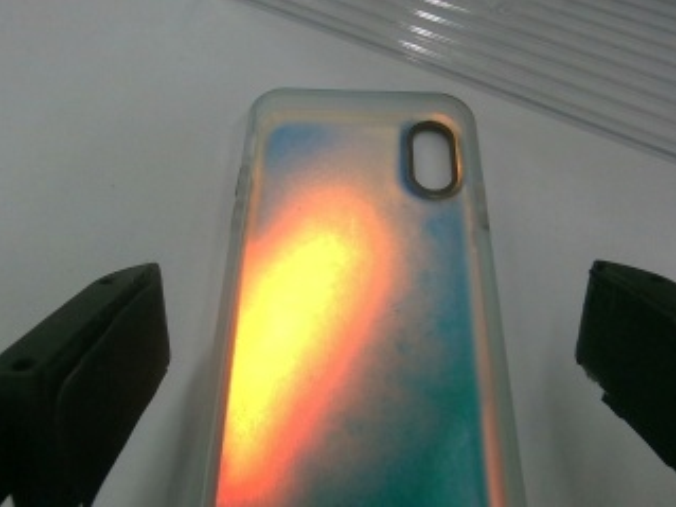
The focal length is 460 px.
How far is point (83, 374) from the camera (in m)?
0.064
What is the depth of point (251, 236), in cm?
13.9
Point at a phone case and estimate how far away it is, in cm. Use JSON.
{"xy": [365, 418], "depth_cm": 11.7}
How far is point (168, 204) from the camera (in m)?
0.143
